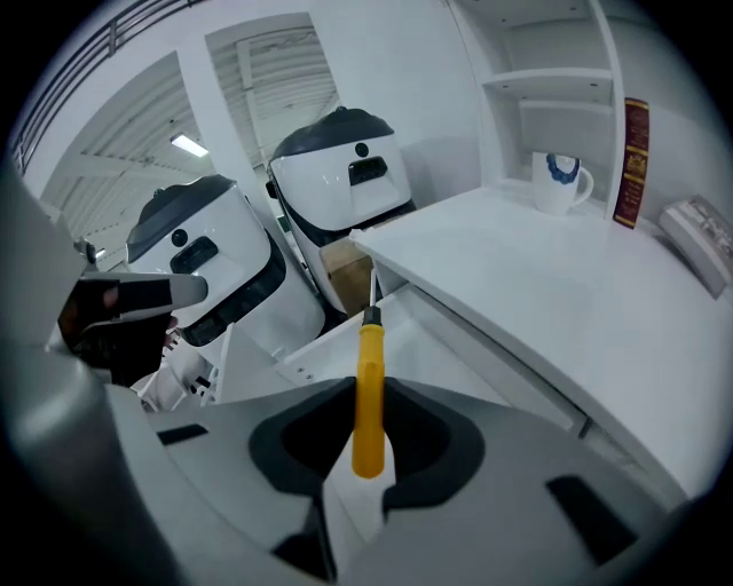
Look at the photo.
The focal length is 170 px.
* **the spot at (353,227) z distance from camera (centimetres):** 64
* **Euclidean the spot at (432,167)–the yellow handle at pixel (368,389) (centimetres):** 95
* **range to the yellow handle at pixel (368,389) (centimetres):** 10
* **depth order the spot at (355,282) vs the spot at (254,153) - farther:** spot at (254,153)
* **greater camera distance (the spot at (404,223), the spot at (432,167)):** spot at (432,167)
